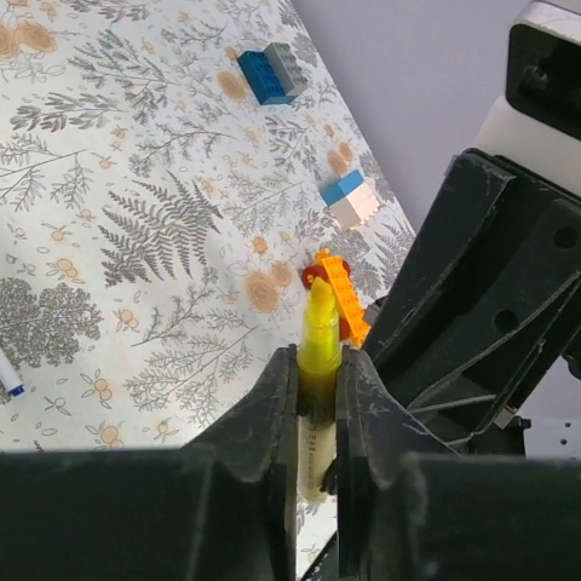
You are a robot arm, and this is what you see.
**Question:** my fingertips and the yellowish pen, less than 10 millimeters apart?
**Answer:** no

